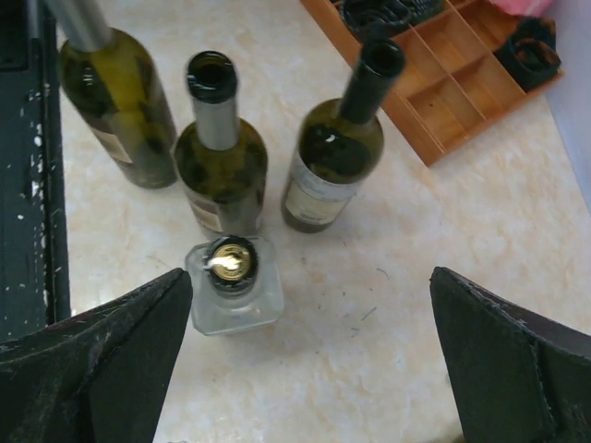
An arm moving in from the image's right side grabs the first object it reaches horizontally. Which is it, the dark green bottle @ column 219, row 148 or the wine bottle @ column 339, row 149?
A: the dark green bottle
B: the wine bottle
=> B
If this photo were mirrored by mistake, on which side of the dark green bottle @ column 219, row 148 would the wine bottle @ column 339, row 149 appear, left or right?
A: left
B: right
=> A
